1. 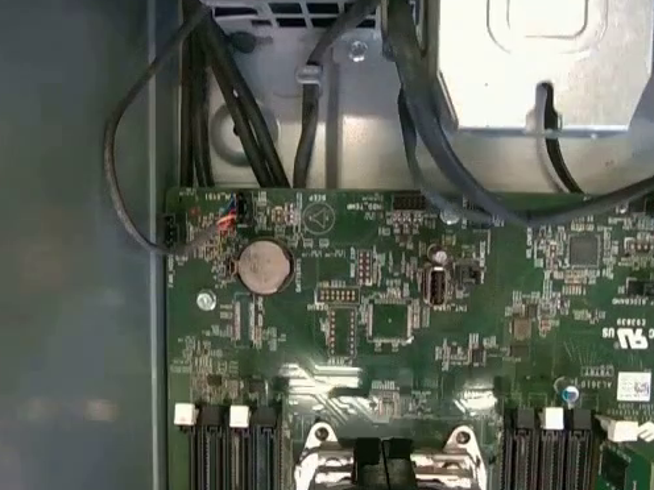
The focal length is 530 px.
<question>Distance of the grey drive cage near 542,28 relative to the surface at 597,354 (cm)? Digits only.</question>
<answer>13.5</answer>
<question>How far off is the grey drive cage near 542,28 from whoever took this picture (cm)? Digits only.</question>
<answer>11.5</answer>
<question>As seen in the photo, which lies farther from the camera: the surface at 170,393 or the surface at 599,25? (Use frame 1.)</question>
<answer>surface at 170,393</answer>
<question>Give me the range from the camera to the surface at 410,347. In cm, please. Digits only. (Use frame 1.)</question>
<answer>20.3</answer>
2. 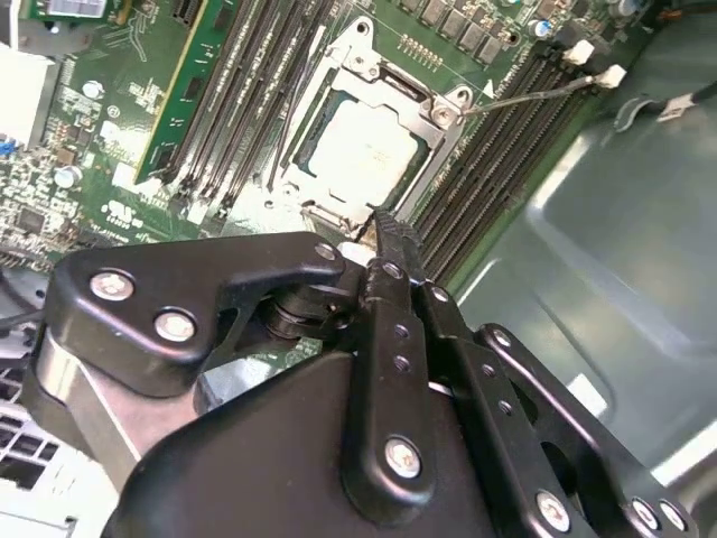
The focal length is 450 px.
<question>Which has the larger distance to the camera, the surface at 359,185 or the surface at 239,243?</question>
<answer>surface at 359,185</answer>
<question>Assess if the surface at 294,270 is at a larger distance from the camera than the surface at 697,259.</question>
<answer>no</answer>
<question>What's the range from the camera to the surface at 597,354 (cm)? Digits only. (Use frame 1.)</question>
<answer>19.7</answer>
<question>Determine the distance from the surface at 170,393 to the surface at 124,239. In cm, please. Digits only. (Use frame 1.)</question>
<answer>6.9</answer>
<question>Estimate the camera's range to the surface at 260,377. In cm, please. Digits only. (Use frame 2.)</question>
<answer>30.1</answer>
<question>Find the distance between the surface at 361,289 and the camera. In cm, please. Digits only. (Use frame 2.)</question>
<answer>11.6</answer>
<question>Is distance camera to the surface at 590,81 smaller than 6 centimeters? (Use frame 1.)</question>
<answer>no</answer>
